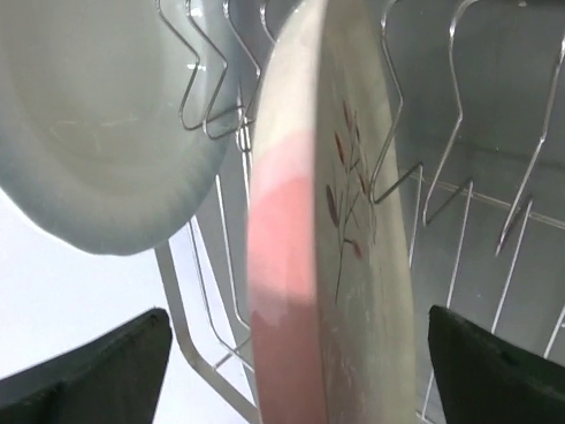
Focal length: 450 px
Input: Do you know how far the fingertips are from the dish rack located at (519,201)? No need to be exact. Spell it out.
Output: One hundred fifty-eight millimetres
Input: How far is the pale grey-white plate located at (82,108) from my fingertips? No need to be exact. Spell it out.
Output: One hundred forty-nine millimetres
